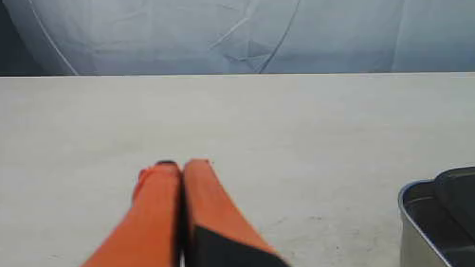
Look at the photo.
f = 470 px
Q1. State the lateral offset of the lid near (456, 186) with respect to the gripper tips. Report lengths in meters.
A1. 0.216 metres right.

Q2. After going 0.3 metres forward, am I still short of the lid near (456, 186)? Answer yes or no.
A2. No.

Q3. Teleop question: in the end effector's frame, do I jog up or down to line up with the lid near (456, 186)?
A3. Down.

